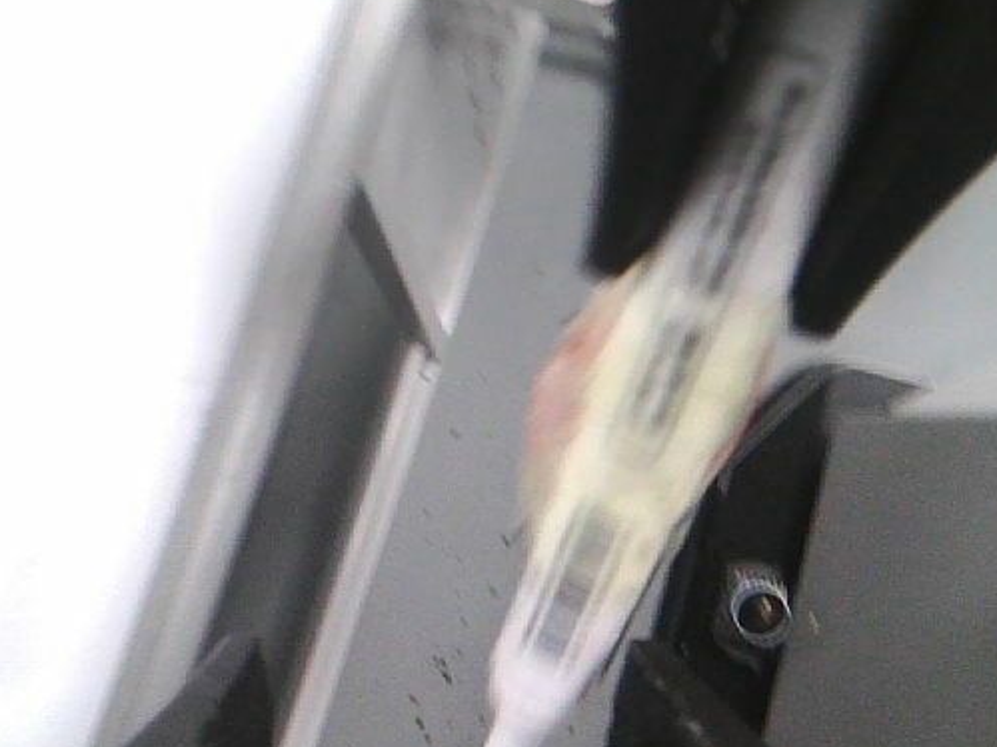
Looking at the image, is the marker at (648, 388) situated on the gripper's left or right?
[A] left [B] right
B

